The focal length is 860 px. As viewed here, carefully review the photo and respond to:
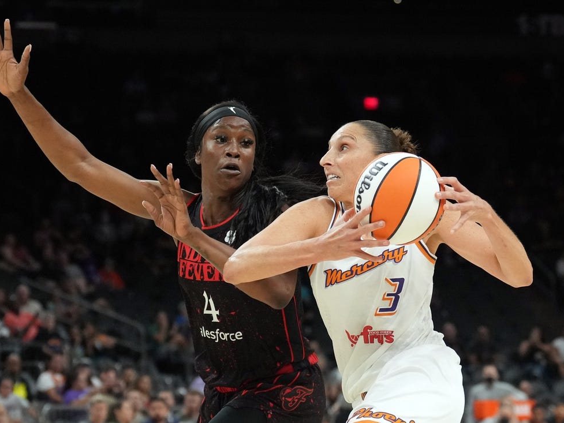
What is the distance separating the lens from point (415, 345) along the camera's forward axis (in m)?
3.89

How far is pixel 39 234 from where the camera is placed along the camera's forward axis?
1620 centimetres

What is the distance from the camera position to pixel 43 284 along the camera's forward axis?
14630 mm

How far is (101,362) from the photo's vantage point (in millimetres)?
12300

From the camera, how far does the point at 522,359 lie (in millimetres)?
14482

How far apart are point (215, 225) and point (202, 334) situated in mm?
580

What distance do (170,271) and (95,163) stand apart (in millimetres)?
12440

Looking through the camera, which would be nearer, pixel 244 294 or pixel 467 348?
pixel 244 294

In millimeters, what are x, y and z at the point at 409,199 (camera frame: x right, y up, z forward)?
(513, 49, 3477)

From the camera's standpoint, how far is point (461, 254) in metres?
4.06

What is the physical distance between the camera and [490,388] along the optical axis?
12.1m

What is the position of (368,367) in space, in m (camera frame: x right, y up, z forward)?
(0.39, -0.71, 3.94)

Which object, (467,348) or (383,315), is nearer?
(383,315)

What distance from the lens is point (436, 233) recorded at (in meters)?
3.97

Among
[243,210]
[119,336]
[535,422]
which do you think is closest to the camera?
[243,210]

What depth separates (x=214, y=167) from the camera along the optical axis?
4554 mm

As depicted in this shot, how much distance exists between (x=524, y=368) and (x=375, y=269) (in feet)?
35.8

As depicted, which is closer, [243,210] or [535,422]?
[243,210]

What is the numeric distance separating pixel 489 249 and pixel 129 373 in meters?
8.48

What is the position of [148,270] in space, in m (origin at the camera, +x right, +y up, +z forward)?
(-2.65, -1.18, 17.01)

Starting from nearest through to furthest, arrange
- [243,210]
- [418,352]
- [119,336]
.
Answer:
[418,352]
[243,210]
[119,336]

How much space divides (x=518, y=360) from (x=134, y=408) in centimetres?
727

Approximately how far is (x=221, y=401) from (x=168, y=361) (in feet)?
29.3
